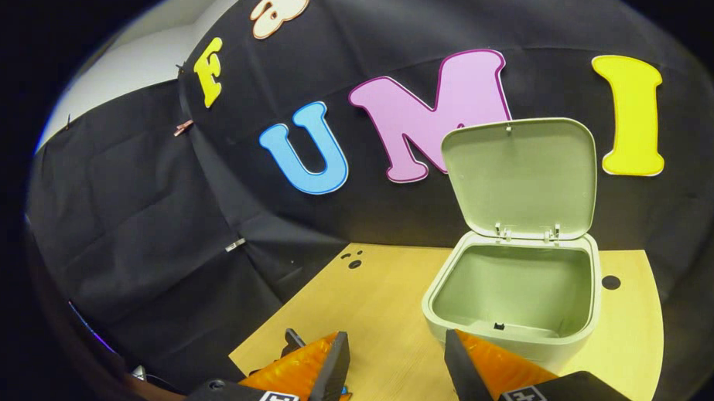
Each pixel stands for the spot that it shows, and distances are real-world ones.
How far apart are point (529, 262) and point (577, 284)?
9.4 cm

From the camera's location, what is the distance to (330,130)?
2.123 feet

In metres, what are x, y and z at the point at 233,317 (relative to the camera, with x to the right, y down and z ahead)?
(-0.608, 0.590, 0.947)

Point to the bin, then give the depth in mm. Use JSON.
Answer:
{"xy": [521, 300], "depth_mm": 360}

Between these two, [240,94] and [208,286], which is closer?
[240,94]

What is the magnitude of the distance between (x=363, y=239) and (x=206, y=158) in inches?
31.81

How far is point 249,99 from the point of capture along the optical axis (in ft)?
2.297

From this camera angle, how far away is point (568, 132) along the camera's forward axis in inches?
7.34

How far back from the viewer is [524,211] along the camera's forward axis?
285mm

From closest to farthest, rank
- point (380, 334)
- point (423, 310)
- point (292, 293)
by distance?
point (423, 310)
point (380, 334)
point (292, 293)

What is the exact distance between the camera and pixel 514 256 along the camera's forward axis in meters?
0.326

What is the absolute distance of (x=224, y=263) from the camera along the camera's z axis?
0.996 metres

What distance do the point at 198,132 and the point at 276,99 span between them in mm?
546

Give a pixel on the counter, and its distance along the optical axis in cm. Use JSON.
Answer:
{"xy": [391, 316], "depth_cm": 56.6}

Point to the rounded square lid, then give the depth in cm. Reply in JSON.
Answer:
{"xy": [521, 176], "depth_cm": 26.1}

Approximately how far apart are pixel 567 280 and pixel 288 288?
115.6cm

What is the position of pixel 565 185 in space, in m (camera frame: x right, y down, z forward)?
(0.247, -0.030, 0.224)

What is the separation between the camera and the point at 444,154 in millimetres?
312

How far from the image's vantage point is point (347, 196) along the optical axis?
2.569 ft

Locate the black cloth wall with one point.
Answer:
[127,199]

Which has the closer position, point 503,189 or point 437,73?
point 503,189
